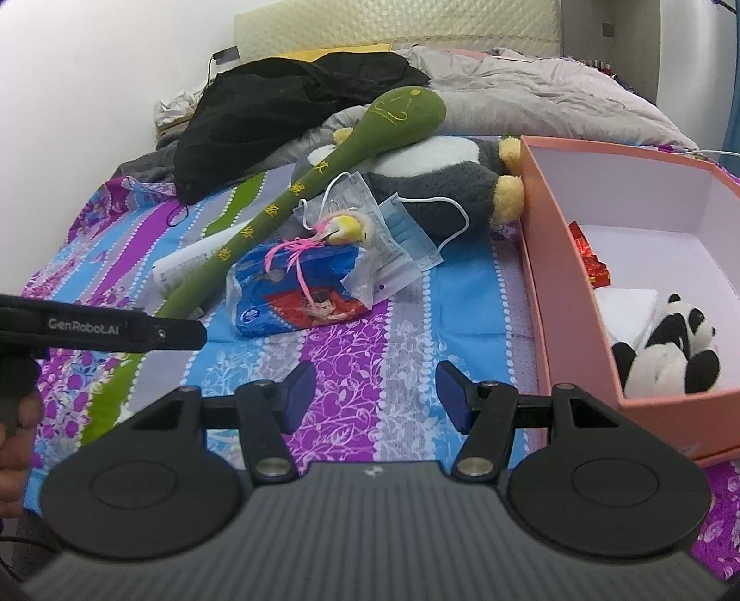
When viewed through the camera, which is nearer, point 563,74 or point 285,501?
point 285,501

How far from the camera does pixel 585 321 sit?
156 mm

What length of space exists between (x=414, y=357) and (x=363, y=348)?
46 millimetres

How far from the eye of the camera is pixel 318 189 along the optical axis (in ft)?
1.235

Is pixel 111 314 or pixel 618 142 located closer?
pixel 111 314

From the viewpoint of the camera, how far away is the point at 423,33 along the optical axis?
144.2 cm

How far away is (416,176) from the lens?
1.157 feet

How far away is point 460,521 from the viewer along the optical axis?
4.3 cm

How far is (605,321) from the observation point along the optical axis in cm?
26.0

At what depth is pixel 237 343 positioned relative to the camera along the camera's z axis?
32.6 cm

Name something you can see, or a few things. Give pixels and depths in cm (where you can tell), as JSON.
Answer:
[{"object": "panda", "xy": [671, 352]}, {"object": "pink box", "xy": [569, 287], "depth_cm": 18.8}, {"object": "mask", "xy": [407, 231], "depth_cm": 37.5}]

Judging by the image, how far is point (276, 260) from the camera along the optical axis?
32.6 centimetres

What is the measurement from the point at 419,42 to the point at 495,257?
167.5 centimetres

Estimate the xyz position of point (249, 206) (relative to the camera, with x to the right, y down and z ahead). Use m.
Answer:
(-0.206, -0.129, 0.525)

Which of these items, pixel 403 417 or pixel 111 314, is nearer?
pixel 111 314

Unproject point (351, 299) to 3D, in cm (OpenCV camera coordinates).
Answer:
(-2.4, 1.3, 32.9)

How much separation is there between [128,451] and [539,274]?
292mm

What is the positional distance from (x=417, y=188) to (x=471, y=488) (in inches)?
12.87
